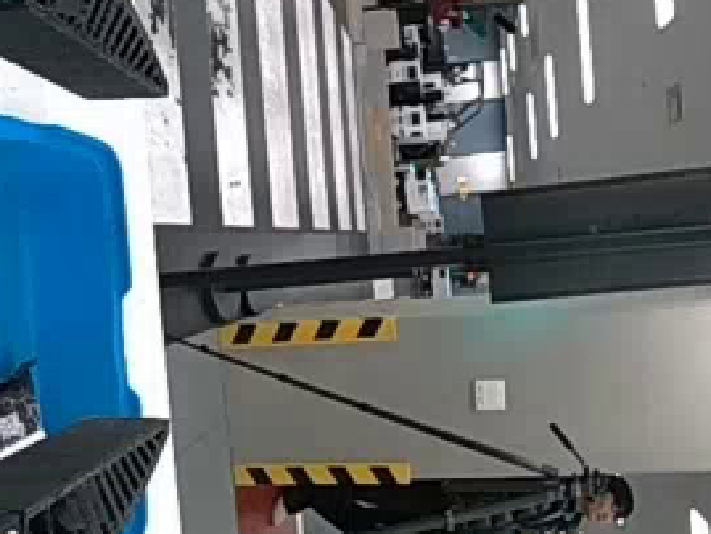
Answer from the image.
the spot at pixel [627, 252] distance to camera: 1.6 metres
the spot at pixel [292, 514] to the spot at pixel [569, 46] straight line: 6.6 metres
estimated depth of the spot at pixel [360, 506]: 2.8 metres
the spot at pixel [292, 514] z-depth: 3.1 metres
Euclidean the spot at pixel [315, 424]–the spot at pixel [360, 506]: 0.5 metres
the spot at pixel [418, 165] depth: 8.4 metres
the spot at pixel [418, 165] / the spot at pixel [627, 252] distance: 7.0 metres
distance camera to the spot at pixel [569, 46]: 7.2 metres
